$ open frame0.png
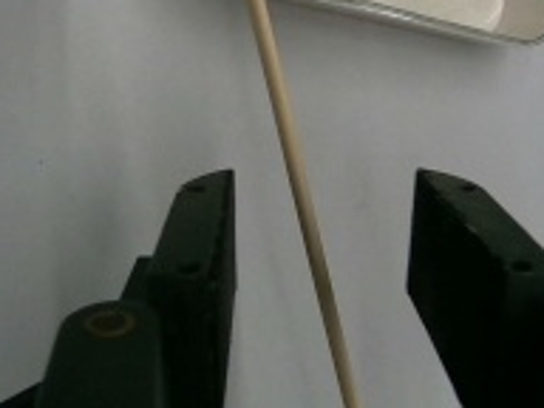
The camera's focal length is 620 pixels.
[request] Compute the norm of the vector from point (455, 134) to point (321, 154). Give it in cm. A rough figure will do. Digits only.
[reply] 6
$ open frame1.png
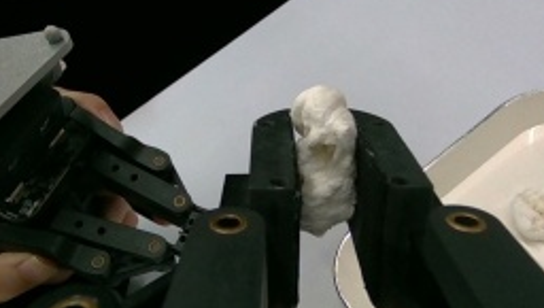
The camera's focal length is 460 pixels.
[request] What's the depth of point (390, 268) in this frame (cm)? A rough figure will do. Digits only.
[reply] 8
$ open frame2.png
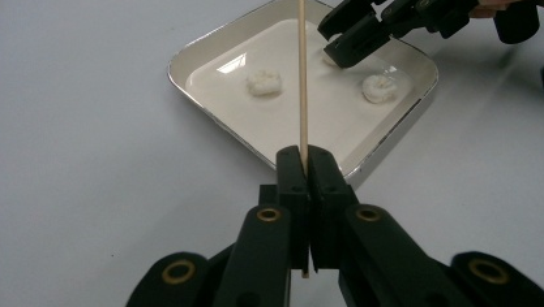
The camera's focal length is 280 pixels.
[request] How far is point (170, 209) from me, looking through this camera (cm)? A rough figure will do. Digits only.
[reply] 16
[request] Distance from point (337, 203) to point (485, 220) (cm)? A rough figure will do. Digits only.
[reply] 13
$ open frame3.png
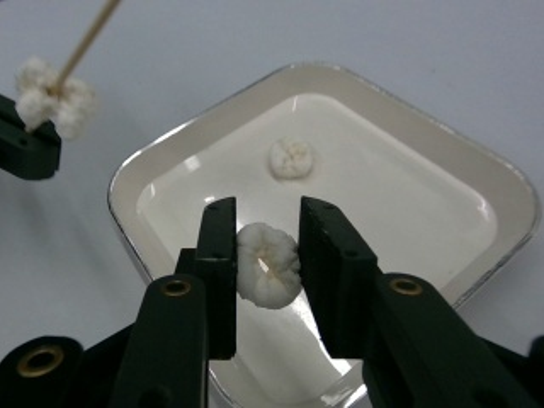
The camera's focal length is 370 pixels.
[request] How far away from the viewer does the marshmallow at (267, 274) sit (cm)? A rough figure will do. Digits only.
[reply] 9
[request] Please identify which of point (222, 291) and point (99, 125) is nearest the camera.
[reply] point (222, 291)
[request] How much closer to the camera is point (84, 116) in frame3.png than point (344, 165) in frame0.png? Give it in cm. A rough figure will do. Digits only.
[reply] 4
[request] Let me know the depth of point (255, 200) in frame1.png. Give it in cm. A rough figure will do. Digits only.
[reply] 8
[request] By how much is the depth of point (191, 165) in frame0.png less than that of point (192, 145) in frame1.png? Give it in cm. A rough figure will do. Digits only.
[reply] 27
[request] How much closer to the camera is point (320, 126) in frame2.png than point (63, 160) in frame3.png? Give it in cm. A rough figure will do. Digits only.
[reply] 3
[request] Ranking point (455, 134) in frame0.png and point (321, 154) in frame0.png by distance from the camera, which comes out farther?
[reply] point (455, 134) in frame0.png
